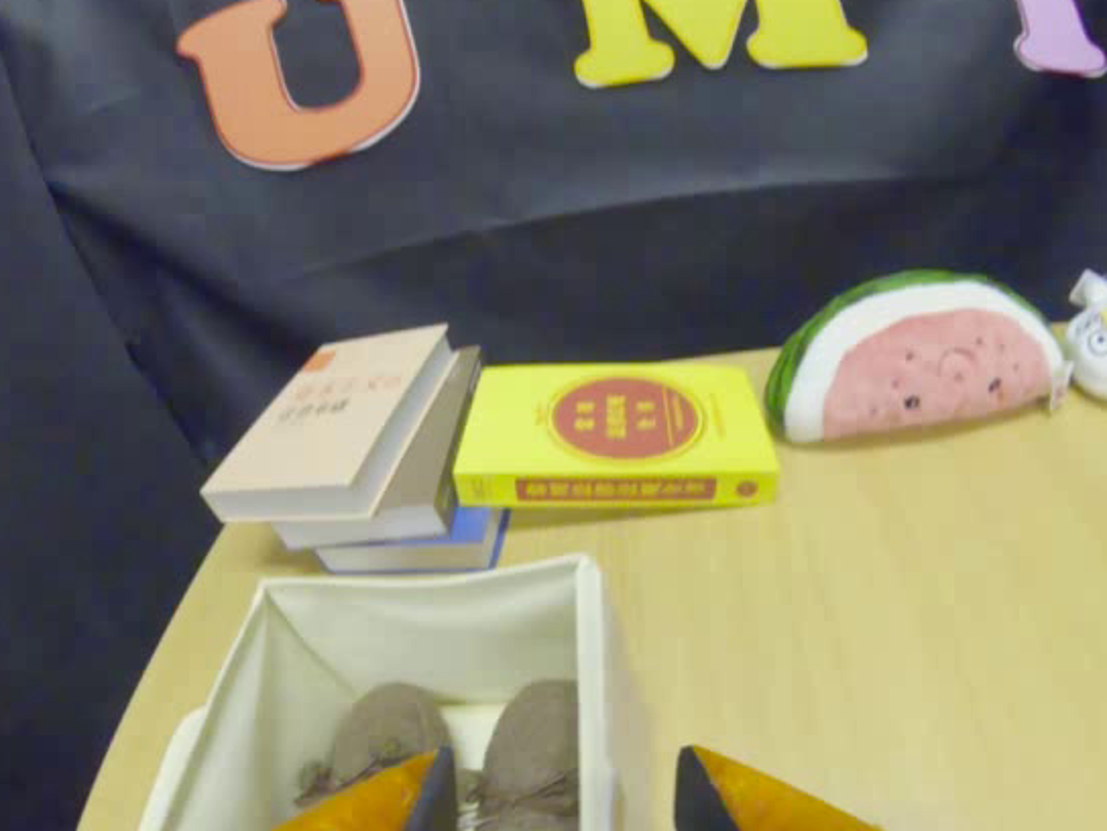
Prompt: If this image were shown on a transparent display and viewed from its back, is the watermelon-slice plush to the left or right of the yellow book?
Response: Left.

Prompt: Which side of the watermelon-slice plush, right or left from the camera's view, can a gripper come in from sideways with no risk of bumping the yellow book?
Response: Right.

